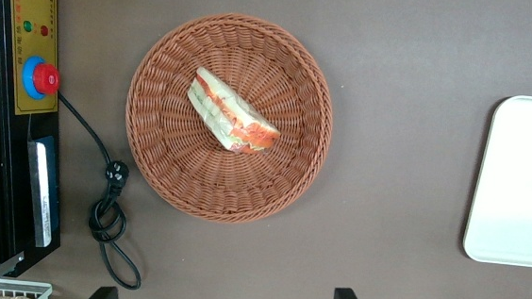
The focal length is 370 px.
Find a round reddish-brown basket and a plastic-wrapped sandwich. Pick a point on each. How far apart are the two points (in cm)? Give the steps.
Round reddish-brown basket: at (212, 183), depth ≈ 57.7 cm
Plastic-wrapped sandwich: at (241, 129), depth ≈ 44.4 cm
Difference in the image plane ≈ 8.5 cm
Depth difference = 57.7 − 44.4 = 13.3 cm
Distance = √(difference in the image plane² + depth difference²) = √(8.5² + 13.3²) = 15.8 cm
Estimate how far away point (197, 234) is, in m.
0.61
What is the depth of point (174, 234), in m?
0.61
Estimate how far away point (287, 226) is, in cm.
60.2
